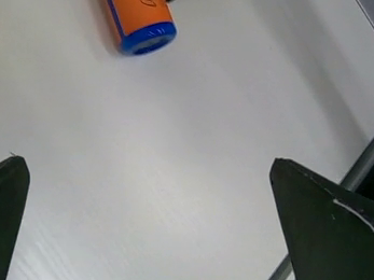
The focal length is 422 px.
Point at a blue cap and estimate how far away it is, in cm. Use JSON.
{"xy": [150, 39], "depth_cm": 38.1}
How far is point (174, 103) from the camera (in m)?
0.43
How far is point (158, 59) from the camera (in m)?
0.43
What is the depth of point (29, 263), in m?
0.32
